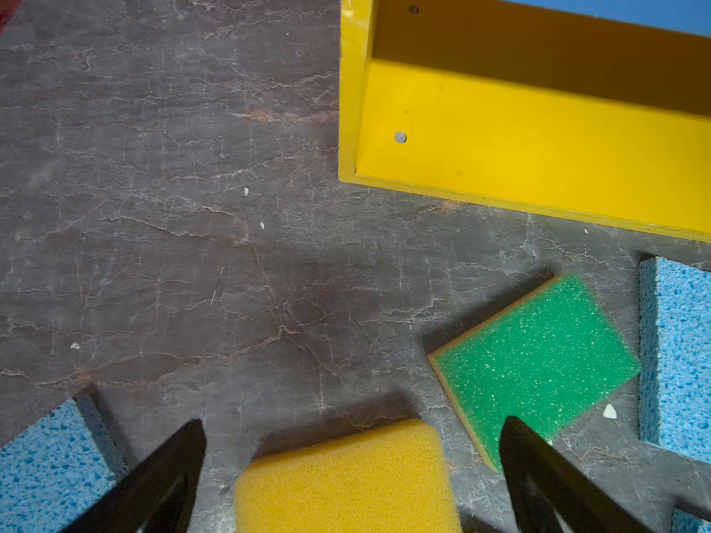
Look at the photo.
* **farther from camera (the surface at (218, 66) vs the surface at (221, 455)):** The surface at (218, 66).
* **farther from camera (the thick yellow sponge at (345, 480) vs the surface at (521, 229)):** The surface at (521, 229).
* **farther from camera (the surface at (364, 318) vs the surface at (64, 19)):** The surface at (64, 19).
* **the surface at (329, 247) distance from lens:** 22 cm.
